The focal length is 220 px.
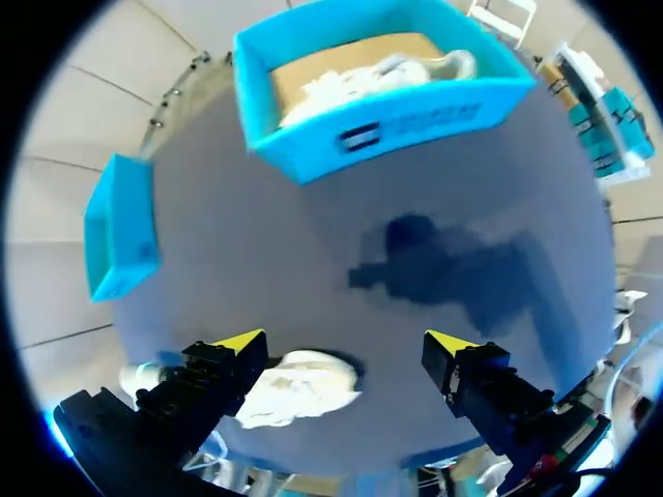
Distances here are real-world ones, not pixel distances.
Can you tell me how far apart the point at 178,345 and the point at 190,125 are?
536 millimetres

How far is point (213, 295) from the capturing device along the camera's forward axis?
0.353 m

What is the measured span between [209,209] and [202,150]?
0.475ft

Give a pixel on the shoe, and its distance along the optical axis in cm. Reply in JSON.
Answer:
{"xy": [295, 388], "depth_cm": 24.4}

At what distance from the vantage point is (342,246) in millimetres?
314

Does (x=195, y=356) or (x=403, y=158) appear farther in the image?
(x=403, y=158)

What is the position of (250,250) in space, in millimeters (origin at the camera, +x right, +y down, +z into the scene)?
(-158, -8, 337)

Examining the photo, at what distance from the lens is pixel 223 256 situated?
1.135ft

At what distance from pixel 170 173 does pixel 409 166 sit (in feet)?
1.719

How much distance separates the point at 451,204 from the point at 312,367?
0.309 metres

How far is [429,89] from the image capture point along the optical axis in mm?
161

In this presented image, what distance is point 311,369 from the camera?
27.2 centimetres

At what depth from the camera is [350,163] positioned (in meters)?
0.299

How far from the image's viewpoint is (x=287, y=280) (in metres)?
0.328

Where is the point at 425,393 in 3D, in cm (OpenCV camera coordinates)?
(13.5, 23.7, 30.0)

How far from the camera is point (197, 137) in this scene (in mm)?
355

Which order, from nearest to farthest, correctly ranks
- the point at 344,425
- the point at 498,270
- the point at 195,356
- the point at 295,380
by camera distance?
the point at 195,356, the point at 295,380, the point at 498,270, the point at 344,425

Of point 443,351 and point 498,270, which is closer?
point 443,351
